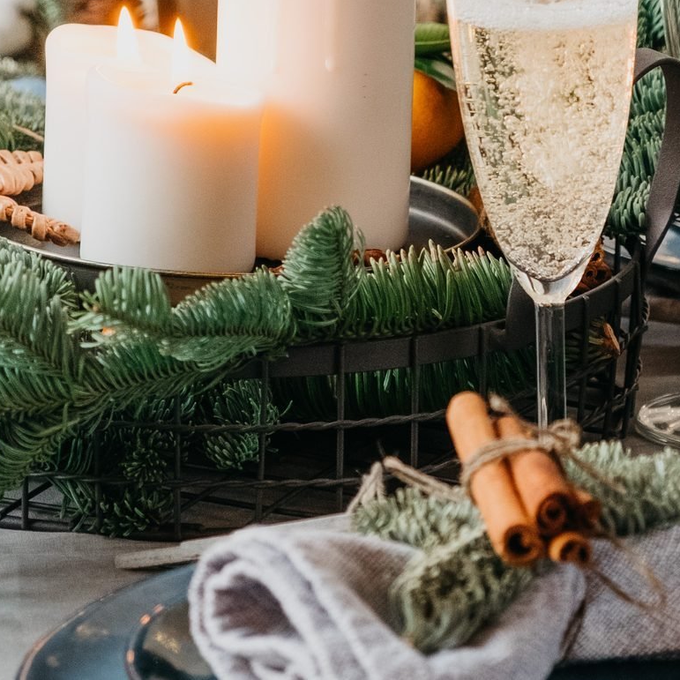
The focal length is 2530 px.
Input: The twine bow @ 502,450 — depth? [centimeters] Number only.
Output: 62.3
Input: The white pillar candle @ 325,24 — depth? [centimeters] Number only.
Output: 75.8
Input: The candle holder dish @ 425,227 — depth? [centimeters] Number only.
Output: 81.2
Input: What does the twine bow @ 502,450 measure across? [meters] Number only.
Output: 0.077
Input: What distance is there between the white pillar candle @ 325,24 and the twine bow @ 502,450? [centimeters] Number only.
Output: 18.1
